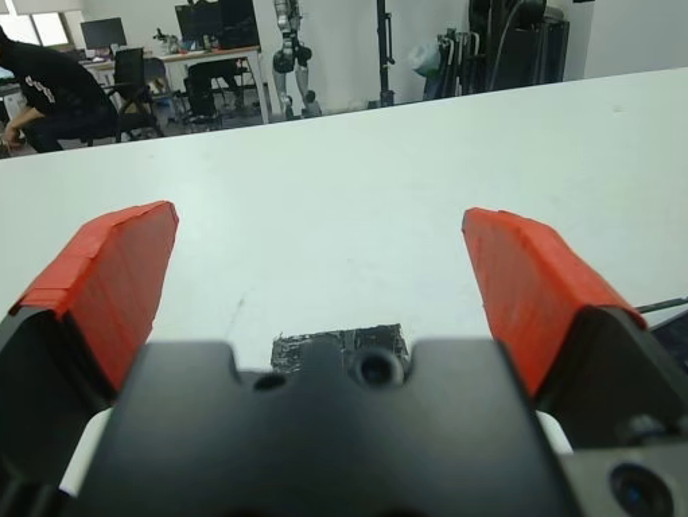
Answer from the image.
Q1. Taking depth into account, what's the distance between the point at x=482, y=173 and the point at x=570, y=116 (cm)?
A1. 22.1 centimetres

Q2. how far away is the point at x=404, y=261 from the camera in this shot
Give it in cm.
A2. 26.1 centimetres

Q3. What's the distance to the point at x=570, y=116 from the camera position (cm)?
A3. 51.0 centimetres

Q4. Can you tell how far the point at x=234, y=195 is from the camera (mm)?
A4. 394 millimetres

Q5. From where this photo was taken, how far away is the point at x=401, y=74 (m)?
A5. 3.436 metres

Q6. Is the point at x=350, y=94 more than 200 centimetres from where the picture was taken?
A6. yes

